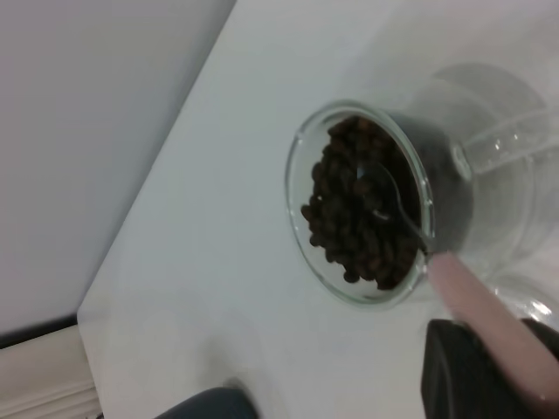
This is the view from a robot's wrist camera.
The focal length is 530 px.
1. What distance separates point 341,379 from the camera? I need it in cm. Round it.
Maybe 38 cm.
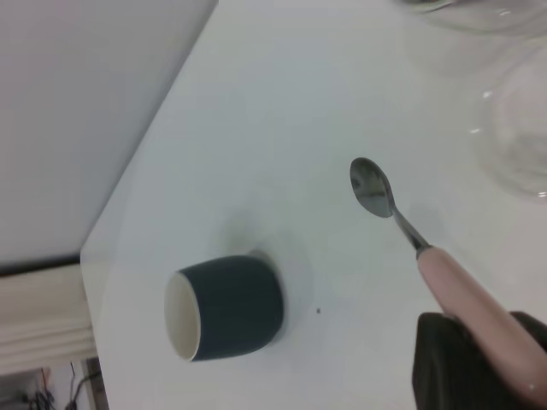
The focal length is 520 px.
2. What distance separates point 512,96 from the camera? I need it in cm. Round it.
Maybe 29 cm.
